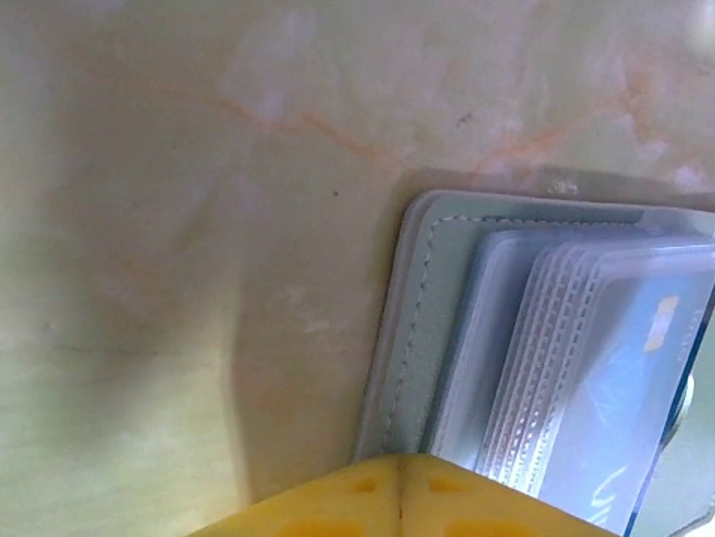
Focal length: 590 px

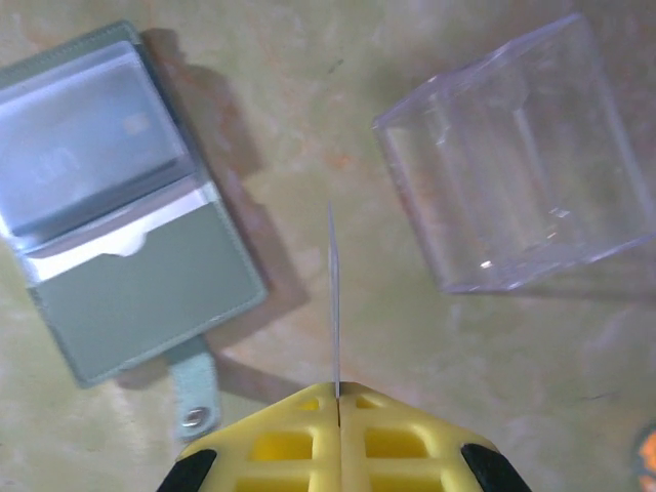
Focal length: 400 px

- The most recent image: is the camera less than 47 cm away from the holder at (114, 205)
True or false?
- true
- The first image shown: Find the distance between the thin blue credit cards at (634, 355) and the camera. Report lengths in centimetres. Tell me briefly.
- 10.4 cm or so.
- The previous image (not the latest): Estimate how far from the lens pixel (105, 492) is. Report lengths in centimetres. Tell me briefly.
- Roughly 6.7 cm from the viewpoint.
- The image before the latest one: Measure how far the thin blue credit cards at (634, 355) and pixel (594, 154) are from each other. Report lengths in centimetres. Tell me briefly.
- Around 3.7 cm.
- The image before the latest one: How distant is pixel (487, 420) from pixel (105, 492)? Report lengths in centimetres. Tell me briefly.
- About 5.9 cm apart.
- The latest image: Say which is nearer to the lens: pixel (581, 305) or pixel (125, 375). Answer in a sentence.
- Pixel (125, 375) is closer to the camera.
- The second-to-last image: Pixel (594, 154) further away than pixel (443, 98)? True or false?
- true
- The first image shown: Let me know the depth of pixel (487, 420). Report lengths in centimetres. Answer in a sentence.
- It's roughly 9.8 cm from the lens.
